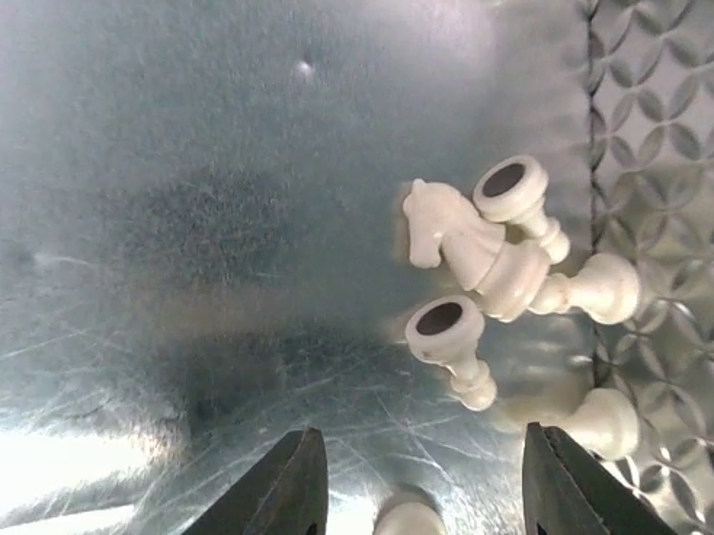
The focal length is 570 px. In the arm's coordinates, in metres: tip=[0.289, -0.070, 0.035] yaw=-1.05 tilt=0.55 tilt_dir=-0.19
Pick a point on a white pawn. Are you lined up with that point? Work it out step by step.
White pawn: pixel (444, 330)
Going straight down, the gripper lands at: (381, 417)
Offset right in the image ≈ 0.010 m
Offset up in the image ≈ 0.019 m
Image right, in the arm's axes = (cos(yaw), sin(yaw)) = (cos(-1.05), sin(-1.05)) = (0.498, -0.867)
Image up, in the arm's axes = (-sin(yaw), cos(yaw)) = (0.867, 0.498)
Move = offset right × image right + offset up × image up = 0.010 × (0.498, -0.867) + 0.019 × (0.867, 0.498) = (0.021, 0.001) m
Goal = tip + move = (0.289, -0.070) + (0.021, 0.001) = (0.310, -0.069) m
Distance to move = √(0.021² + 0.001²) = 0.021 m
Lined up (within 0.02 m)? 0.021 ≥ 0.02, so no
